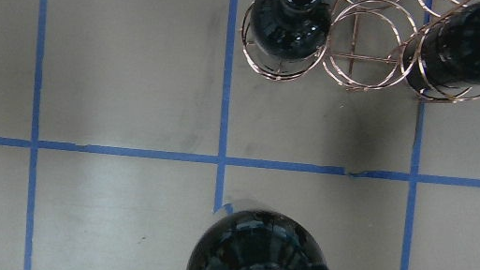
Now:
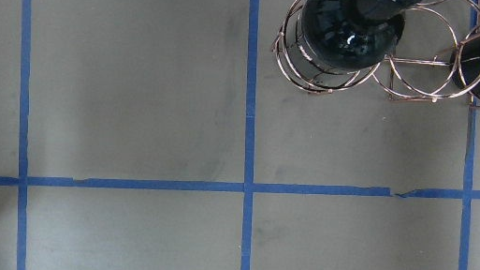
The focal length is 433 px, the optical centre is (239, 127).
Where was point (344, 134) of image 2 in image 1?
[306, 118]
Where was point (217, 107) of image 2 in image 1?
[198, 90]
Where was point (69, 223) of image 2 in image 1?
[70, 181]
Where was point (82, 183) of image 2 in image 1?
[83, 148]
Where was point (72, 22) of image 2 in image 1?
[80, 13]
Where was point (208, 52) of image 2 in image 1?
[192, 42]
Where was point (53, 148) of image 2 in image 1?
[60, 118]
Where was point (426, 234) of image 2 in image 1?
[374, 210]
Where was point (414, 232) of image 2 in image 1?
[364, 208]
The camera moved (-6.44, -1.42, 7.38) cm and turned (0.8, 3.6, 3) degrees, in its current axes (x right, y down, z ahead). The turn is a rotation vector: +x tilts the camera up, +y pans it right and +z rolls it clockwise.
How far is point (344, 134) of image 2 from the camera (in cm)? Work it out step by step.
Same point in image 1: (306, 118)
Lens distortion: small
Corrected for the turn = (306, 118) rotated by (-0.8, -3.6, -3) degrees = (278, 121)
Shift in x = 278 - 344 = -66 px
Pixels from centre = 278 - 239 = 39 px
Depth = (focal length * move right - pixels from centre * move ahead) / shift = (433 * (-6.44) - 39 * 7.38) / (-66) = (-2788.52 - 287.82) / (-66) = -3076.34 / (-66) = 46.6 cm
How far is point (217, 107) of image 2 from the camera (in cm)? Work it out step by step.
Same point in image 1: (198, 90)
Lens distortion: small
Corrected for the turn = (198, 90) rotated by (-0.8, -3.6, -3) degrees = (169, 99)
Shift in x = 169 - 217 = -48 px
Pixels from centre = 169 - 239 = -70 px
Depth = (focal length * move right - pixels from centre * move ahead) / shift = (433 * (-6.44) - (-70) * 7.38) / (-48) = (-2788.52 - (-516.6)) / (-48) = -2271.92 / (-48) = 47.3 cm
